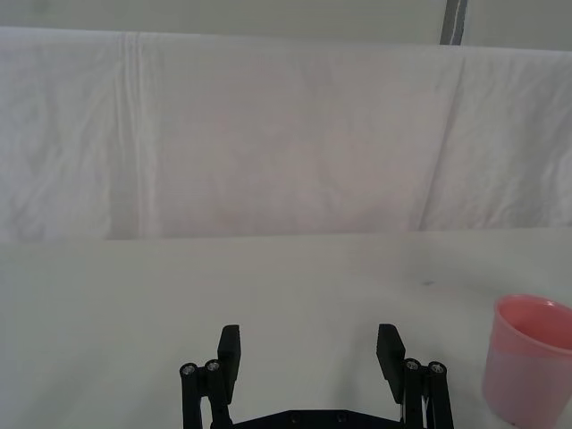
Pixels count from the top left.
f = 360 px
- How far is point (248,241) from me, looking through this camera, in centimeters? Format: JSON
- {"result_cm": 56.3}
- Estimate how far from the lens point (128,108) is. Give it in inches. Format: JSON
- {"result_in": 20.3}
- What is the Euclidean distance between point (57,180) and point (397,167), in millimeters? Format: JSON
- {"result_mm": 550}
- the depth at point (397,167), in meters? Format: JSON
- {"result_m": 0.608}
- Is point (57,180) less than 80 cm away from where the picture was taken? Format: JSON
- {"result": true}
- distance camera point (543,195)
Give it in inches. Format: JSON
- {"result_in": 26.4}
